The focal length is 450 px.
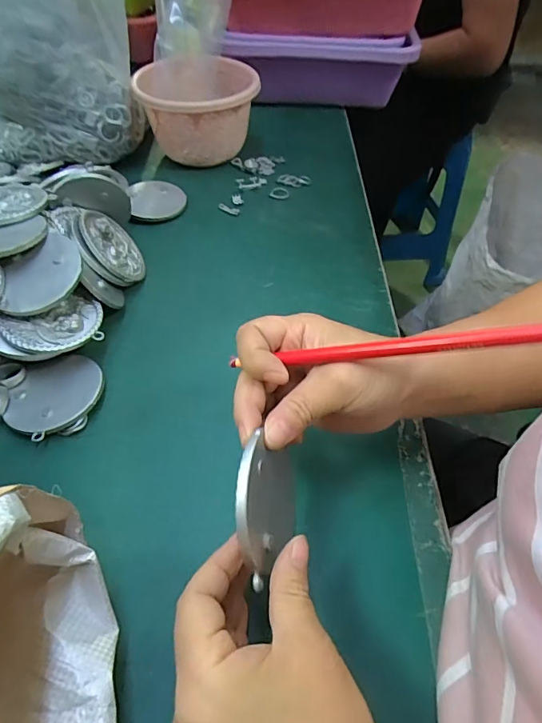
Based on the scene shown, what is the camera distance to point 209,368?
0.38 metres

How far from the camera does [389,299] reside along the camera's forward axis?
42.3 cm

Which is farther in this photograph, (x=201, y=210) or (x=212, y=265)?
(x=201, y=210)

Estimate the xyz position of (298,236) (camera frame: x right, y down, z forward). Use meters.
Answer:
(0.030, -0.138, 0.491)

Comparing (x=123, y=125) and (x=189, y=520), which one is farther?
(x=123, y=125)

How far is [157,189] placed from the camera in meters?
0.52

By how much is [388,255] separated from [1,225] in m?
1.17

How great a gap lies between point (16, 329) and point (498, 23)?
0.96 metres

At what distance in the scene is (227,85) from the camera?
590 millimetres

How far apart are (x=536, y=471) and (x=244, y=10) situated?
2.271 feet

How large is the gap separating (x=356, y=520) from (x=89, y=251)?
1.002 feet

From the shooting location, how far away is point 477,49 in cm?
80.6

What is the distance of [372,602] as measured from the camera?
0.27m

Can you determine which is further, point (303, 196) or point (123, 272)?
point (303, 196)

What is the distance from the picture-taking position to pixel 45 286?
34.0 centimetres

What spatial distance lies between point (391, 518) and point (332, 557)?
48mm

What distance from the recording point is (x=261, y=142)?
23.52 inches

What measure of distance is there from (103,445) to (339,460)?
0.17m

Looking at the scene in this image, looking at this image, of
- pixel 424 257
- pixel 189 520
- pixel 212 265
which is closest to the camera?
pixel 189 520

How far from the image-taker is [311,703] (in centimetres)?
16.4

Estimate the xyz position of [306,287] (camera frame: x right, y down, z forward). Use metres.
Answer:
(0.035, -0.073, 0.441)

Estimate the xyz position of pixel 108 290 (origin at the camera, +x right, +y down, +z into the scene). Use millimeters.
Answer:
(-142, -62, 388)

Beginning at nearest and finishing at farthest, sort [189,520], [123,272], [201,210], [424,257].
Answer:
[189,520] → [123,272] → [201,210] → [424,257]
